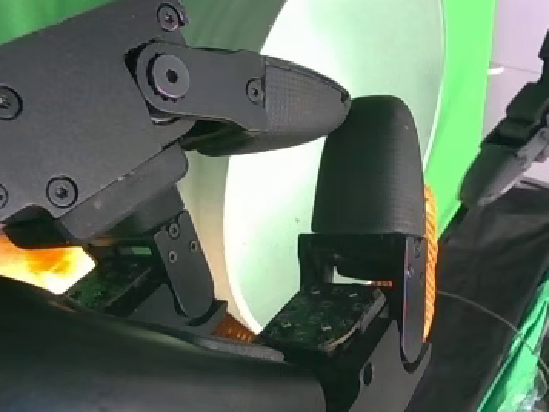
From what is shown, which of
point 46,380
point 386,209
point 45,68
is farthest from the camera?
point 386,209

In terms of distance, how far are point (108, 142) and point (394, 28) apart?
271 mm

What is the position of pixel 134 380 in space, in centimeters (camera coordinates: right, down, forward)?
(-1.7, 2.2, 7.4)

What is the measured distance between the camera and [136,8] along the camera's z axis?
4.34 inches

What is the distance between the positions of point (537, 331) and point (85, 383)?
1.166 m

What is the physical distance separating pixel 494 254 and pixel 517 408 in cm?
30.6

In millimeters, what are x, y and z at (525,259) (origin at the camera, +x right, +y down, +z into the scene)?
(500, 106, 1142)

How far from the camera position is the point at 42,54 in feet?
0.317

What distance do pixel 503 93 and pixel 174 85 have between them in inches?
109.62

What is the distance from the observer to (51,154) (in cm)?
9.6

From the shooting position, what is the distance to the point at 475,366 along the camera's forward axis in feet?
3.293

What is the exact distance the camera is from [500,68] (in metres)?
2.582

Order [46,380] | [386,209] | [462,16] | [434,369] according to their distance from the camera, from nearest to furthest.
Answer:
1. [46,380]
2. [386,209]
3. [462,16]
4. [434,369]

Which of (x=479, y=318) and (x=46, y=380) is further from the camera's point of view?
(x=479, y=318)

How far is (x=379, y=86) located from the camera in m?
0.368

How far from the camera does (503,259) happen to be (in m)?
1.152

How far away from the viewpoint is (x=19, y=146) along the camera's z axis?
9.2cm

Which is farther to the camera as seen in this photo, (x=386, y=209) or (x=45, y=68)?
(x=386, y=209)

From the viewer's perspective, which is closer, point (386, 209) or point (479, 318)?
point (386, 209)

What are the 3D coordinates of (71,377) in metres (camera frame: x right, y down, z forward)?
(-0.023, 0.020, 0.070)

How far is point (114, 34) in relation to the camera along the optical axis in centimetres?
10.6

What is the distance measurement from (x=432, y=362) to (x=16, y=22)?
0.946 metres

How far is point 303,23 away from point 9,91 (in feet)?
0.833
